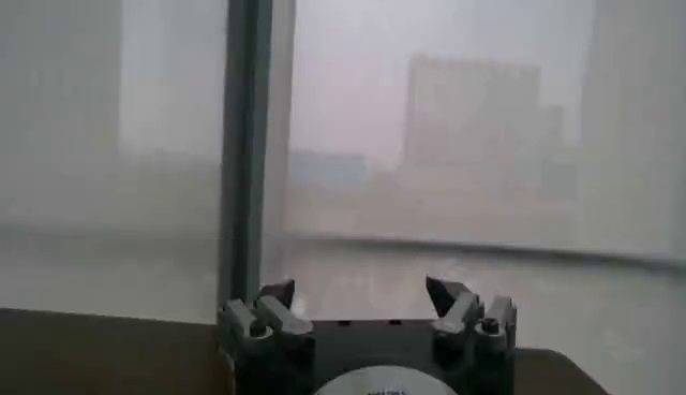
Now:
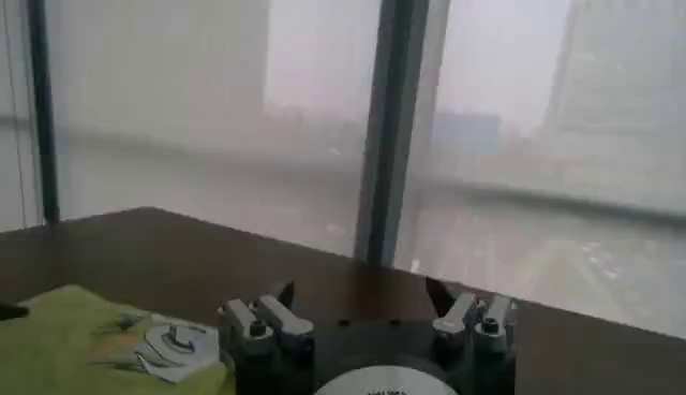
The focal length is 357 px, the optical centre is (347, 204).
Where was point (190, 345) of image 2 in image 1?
out of view
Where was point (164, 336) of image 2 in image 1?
out of view
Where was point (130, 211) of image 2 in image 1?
out of view
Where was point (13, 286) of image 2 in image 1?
out of view
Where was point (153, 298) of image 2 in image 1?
out of view
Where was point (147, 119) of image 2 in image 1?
out of view
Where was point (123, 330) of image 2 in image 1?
out of view
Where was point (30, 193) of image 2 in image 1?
out of view
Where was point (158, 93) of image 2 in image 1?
out of view
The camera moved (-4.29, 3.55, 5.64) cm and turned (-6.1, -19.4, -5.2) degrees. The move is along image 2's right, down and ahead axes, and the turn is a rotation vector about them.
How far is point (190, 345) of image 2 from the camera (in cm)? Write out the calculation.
Same point in image 1: out of view, so can't triangulate
Depth ≈ 33.0 cm
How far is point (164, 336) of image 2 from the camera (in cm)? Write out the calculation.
Same point in image 1: out of view, so can't triangulate
Depth ≈ 32.7 cm
